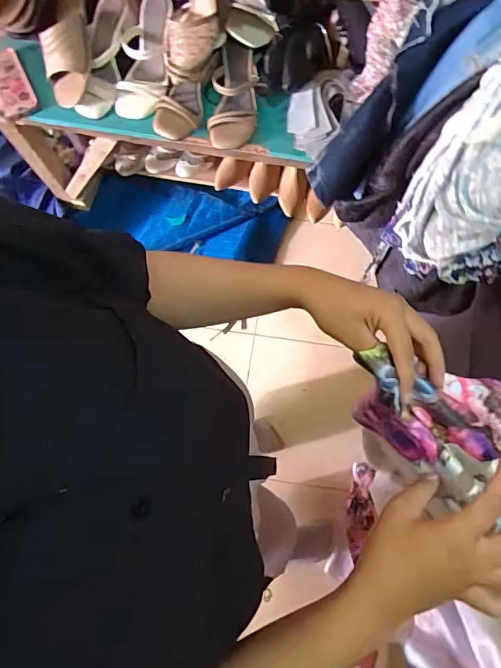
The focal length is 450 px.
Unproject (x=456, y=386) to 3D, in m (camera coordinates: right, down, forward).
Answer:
(0.179, 0.044, 0.376)

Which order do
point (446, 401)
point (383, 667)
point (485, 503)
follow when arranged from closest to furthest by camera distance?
1. point (485, 503)
2. point (446, 401)
3. point (383, 667)

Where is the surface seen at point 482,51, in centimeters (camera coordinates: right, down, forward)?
(24.4, -29.9, 42.8)

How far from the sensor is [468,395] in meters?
0.380

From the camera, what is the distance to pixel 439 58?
1.530 feet

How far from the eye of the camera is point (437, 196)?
493 millimetres

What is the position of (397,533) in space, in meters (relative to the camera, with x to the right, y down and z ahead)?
(0.109, 0.146, 0.333)

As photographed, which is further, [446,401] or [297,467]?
[297,467]

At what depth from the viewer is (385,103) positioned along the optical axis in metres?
0.509

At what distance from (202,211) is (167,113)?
575 millimetres

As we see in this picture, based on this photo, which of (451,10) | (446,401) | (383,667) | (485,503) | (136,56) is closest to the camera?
(485,503)

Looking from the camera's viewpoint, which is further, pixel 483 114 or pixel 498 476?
pixel 483 114

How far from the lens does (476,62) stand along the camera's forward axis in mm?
430

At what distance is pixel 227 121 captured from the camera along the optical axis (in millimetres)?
817

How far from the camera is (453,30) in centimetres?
44.2

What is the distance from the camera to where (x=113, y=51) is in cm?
83.3

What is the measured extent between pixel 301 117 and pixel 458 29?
36.5cm

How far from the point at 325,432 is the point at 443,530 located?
3.220 ft

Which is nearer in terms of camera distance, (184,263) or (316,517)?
(184,263)

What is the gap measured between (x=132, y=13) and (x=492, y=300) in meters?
0.865

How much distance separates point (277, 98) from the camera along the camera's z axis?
34.24 inches

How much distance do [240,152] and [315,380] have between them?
73.2 centimetres

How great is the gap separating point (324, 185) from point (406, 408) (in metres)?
0.371
